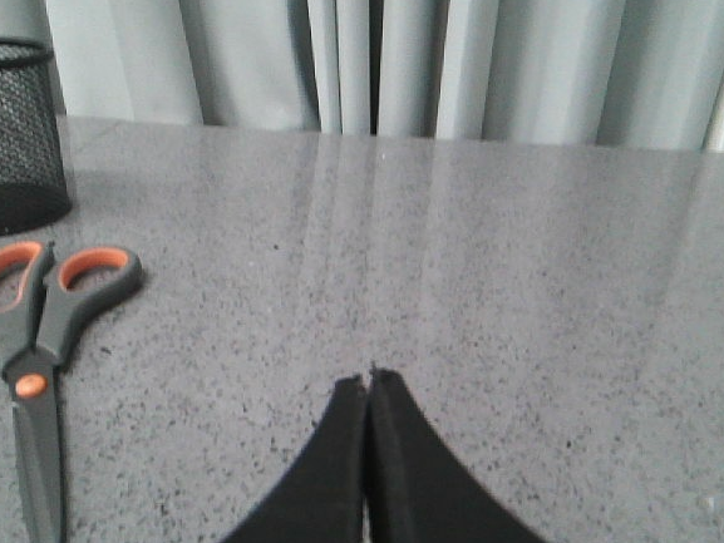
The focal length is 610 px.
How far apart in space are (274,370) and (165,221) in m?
0.17

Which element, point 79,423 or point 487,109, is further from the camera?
point 487,109

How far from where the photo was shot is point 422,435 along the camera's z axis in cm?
8.9

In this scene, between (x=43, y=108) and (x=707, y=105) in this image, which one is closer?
(x=43, y=108)

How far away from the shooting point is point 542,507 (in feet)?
0.67

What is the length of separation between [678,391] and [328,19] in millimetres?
450

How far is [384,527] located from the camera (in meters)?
0.08

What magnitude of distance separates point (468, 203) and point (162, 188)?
0.22 meters

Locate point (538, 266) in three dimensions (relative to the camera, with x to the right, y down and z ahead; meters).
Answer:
(0.104, -0.003, 0.358)

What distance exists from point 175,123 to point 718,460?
1.747ft

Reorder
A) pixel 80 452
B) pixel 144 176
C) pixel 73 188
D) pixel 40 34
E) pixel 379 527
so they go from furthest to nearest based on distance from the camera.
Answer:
pixel 40 34 > pixel 144 176 > pixel 73 188 > pixel 80 452 > pixel 379 527

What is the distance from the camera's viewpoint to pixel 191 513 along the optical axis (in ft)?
0.64

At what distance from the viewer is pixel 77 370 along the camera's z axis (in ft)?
0.84

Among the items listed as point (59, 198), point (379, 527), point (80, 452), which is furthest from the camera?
point (59, 198)

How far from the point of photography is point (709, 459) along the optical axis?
224 mm

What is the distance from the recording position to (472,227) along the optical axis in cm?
40.7

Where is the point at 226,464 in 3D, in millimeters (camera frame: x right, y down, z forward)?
(-46, 66, 214)

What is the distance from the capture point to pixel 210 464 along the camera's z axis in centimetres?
21.3

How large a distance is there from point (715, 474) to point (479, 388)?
8.7 centimetres

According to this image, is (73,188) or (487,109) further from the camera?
(487,109)

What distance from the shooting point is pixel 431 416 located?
0.24m

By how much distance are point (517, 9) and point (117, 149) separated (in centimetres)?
38.9

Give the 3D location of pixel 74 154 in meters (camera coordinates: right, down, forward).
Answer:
(-0.231, -0.094, 0.498)
